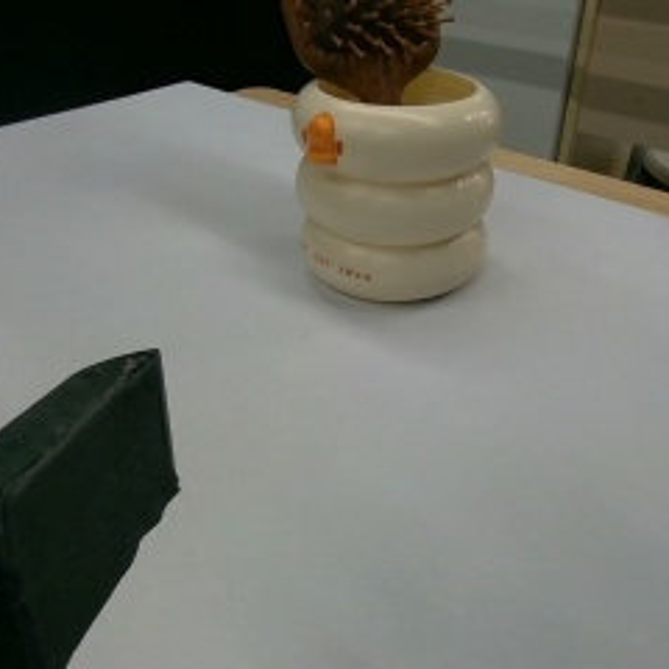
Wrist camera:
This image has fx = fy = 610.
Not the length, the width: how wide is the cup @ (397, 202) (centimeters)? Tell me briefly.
The width across the cup @ (397, 202) works out to 9.6 cm.
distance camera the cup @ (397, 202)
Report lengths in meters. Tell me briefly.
The cup @ (397, 202) sits 0.280 m from the camera.
